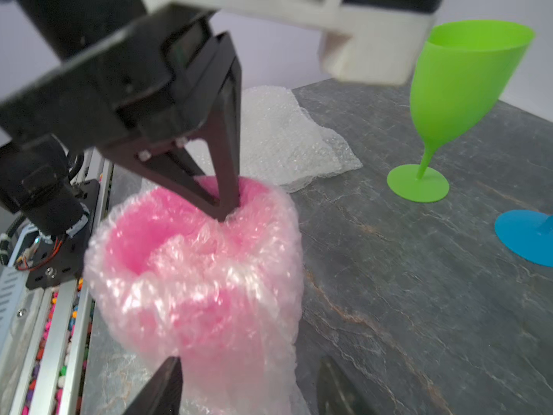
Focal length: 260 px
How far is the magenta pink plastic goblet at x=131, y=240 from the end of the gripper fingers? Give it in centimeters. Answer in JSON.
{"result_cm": 8.0}
